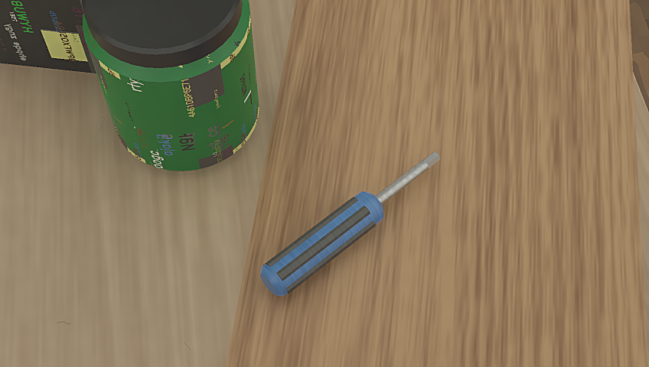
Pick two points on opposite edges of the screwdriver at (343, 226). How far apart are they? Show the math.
Actual size ≈ 13.0 cm
Edge pixels: (266, 286), (439, 154)
Size in pixels = sqrt((439 - 266)^2 + (286 - 154)^2) = 218 px
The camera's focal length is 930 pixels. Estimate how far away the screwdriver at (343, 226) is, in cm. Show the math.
Depth = focal length * actual size / size in pixels = 930 * 13.0 / 218 = 55.5 cm
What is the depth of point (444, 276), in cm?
52.2
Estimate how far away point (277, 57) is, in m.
0.60
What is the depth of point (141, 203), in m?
0.55
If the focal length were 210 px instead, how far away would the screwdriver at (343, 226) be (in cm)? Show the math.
Depth = focal length * actual size / size in pixels = 210 * 13.0 / 218 = 12.5 cm
